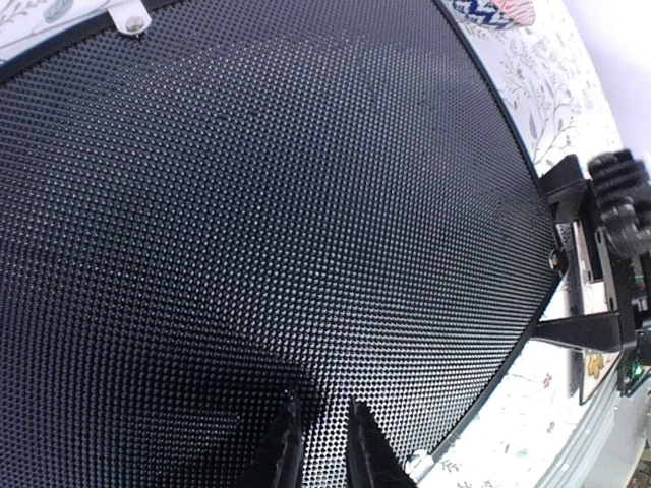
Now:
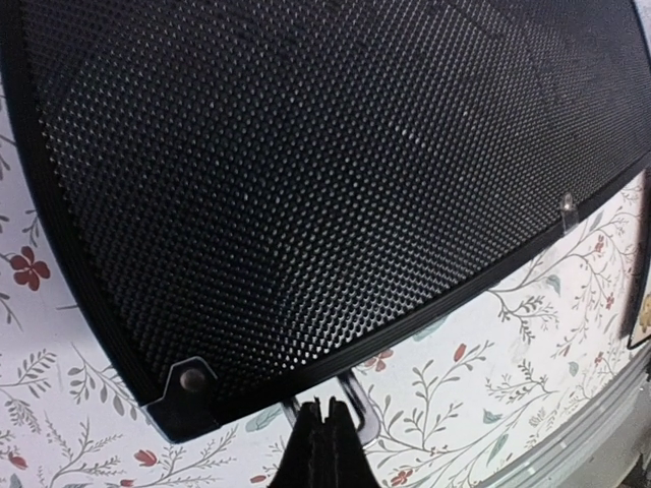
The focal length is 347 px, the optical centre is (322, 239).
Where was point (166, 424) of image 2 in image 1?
moved
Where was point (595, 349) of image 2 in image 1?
[543, 424]
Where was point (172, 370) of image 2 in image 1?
moved
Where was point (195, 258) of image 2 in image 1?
moved
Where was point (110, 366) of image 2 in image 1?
out of view
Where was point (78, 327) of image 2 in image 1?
out of view
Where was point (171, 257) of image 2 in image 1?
moved
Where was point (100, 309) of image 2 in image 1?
on the gripper
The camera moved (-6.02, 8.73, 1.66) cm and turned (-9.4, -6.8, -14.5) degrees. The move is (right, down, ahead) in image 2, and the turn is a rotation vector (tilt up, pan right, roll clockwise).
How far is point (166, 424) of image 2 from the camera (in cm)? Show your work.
Match in image 1: it moved, so can't triangulate
Depth by eye: about 7.0 cm
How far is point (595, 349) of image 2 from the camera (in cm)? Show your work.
Match in image 1: (543, 424)
Lens distortion: too large to triangulate
Depth by eye: about 24.9 cm
